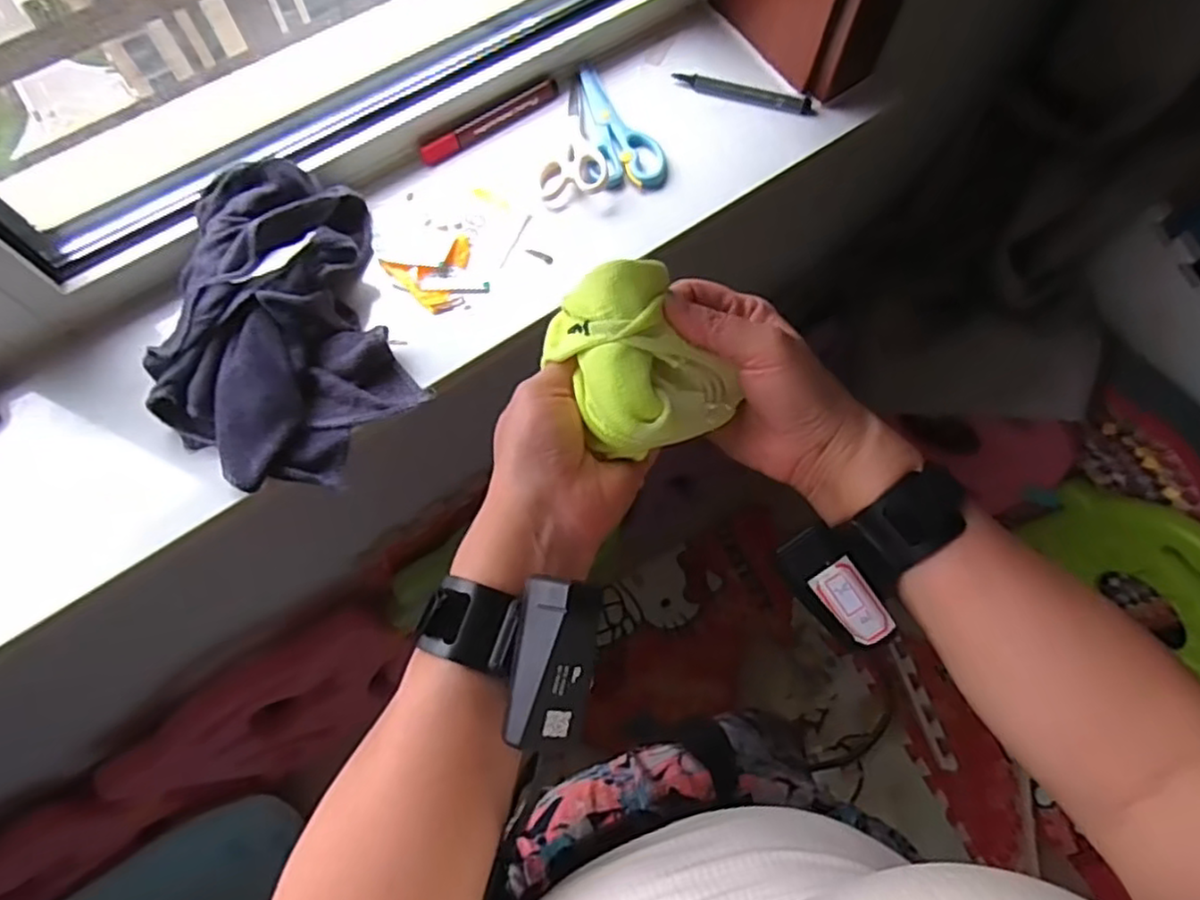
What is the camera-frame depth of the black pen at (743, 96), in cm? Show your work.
Edge pixels: (672, 77), (812, 106)
Real span across the view: about 11.8 cm
Span in pixels = sqrt((812 - 672)^2 + (106 - 77)^2) = 143 px
Focal length: about 690 px
Distance from the camera = focal length * real span / span in pixels = 690 * 11.8 / 143 = 56.9 cm
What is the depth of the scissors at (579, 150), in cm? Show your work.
Edge pixels: (570, 83), (606, 189)
Real span across the view: about 8.9 cm
Span in pixels = sqrt((606 - 570)^2 + (189 - 83)^2) = 112 px
Distance from the camera = focal length * real span / span in pixels = 690 * 8.9 / 112 = 54.8 cm
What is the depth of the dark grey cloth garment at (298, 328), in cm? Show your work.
Edge pixels: (254, 161), (254, 492)
Real span across the view: about 22.4 cm
Span in pixels = 492 - 161 = 331 px
Distance from the camera = focal length * real span / span in pixels = 690 * 22.4 / 331 = 46.7 cm
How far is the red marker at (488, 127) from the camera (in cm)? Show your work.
Edge pixels: (420, 159), (557, 84)
Real span across the view: about 12.6 cm
Span in pixels = sqrt((557 - 420)^2 + (159 - 84)^2) = 156 px
Distance from the camera = focal length * real span / span in pixels = 690 * 12.6 / 156 = 55.7 cm
